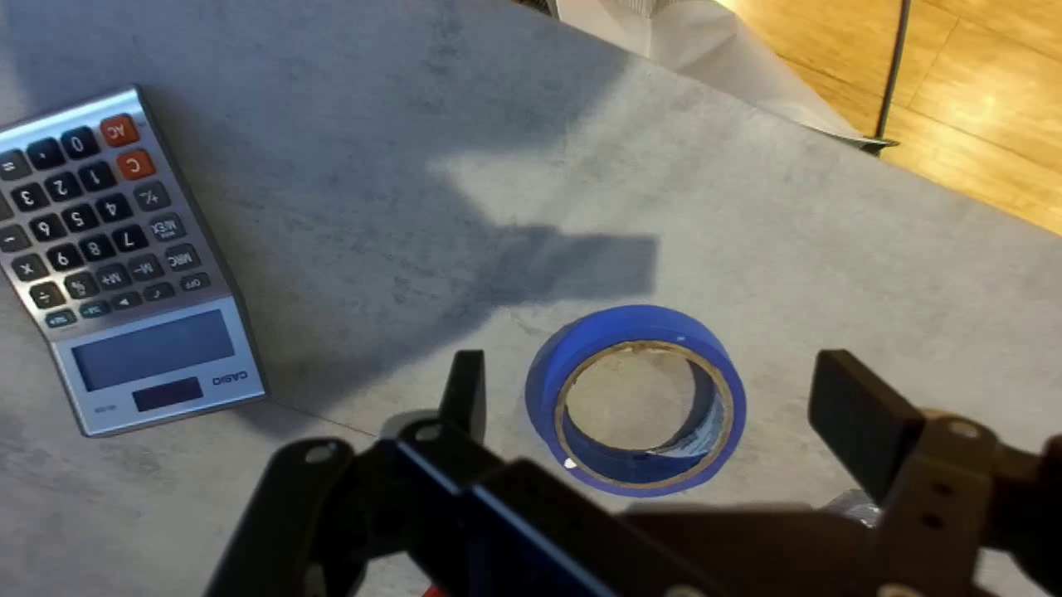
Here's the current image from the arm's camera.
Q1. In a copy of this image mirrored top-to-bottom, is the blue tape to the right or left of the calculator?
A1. Right

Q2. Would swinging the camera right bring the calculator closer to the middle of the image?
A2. No

